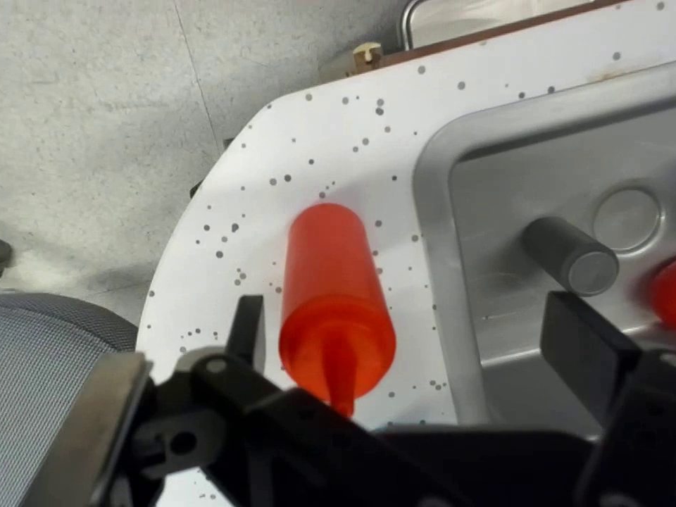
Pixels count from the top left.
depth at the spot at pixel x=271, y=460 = 9 cm
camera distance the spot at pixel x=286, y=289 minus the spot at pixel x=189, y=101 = -56 cm
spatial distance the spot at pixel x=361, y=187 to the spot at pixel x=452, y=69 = 6 cm
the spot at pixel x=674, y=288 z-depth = 29 cm
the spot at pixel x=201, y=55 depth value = 70 cm
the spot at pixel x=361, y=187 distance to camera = 22 cm
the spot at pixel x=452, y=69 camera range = 20 cm
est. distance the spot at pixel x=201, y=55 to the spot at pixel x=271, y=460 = 71 cm
